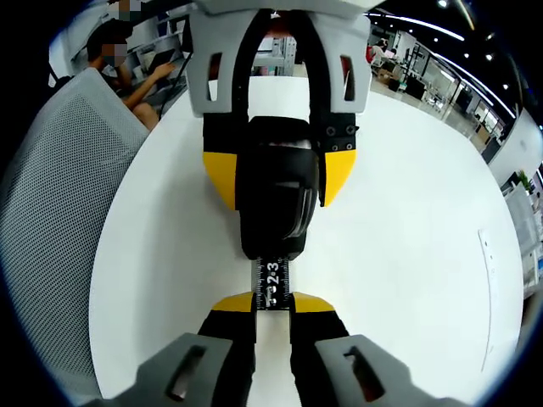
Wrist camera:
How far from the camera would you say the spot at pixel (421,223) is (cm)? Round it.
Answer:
About 16 cm.
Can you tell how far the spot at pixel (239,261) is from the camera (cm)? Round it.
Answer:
13 cm.
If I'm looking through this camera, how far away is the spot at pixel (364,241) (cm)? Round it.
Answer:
The spot at pixel (364,241) sits about 15 cm away.
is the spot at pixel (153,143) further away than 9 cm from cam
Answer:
yes
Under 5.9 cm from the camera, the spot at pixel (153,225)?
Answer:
no
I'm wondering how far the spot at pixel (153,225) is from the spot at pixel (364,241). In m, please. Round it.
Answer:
My estimate is 0.20 m.
